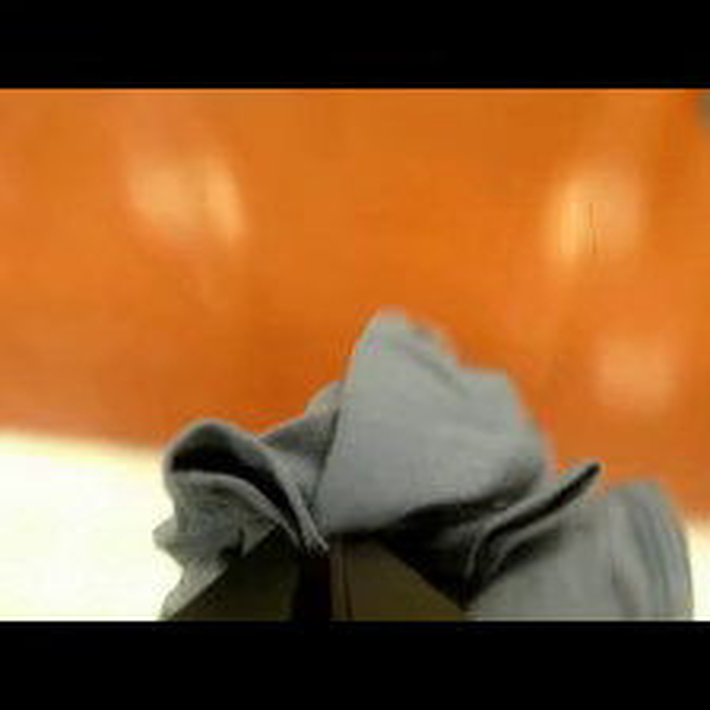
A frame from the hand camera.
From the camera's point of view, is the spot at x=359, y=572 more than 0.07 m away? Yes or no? Yes.
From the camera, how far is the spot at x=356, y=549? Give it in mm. 169 mm.
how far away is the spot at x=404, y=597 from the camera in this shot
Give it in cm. 14.0 cm.
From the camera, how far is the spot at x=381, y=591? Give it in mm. 144 mm.
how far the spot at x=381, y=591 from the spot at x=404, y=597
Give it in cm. 0.5 cm.
